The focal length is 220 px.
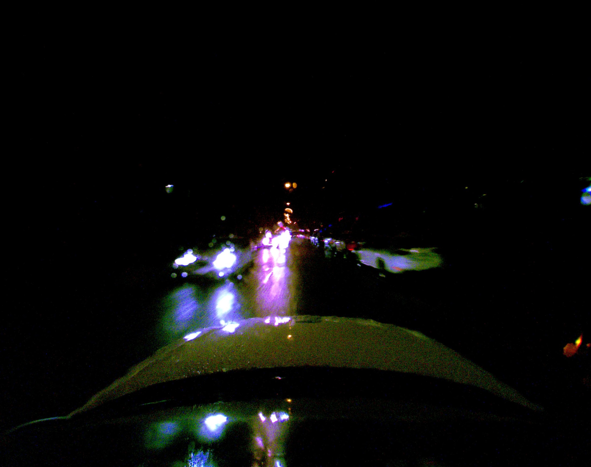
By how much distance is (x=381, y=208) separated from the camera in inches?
1652

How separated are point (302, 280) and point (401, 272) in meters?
3.03

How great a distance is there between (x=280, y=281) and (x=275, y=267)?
3.01 m

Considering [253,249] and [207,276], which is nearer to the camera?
[207,276]

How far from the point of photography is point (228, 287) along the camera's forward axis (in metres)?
7.75

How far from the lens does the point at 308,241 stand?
1559 inches

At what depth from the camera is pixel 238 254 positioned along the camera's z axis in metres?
8.22

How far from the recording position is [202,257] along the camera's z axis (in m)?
7.64

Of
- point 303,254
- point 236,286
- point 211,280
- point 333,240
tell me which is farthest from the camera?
point 333,240

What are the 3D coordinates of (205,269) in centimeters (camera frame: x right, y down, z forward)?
(-320, 126, 755)

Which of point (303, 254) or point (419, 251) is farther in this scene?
point (303, 254)

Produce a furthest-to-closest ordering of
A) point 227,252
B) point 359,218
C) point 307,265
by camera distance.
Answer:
point 359,218, point 307,265, point 227,252

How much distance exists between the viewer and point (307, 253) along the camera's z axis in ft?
55.0

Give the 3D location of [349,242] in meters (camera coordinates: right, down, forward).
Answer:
(2.87, 0.56, 12.63)

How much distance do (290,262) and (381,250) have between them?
5310 mm

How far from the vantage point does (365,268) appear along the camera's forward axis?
9375 mm

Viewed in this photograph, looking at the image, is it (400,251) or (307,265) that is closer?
(400,251)

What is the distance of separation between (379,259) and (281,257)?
7460 millimetres

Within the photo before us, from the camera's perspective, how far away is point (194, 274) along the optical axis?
293 inches

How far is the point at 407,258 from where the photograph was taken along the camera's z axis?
5961 mm

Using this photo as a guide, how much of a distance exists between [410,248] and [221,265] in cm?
612

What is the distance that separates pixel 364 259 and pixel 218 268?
5723 mm

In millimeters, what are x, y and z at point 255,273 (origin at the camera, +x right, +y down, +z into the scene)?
(-1699, 1563, 8583)
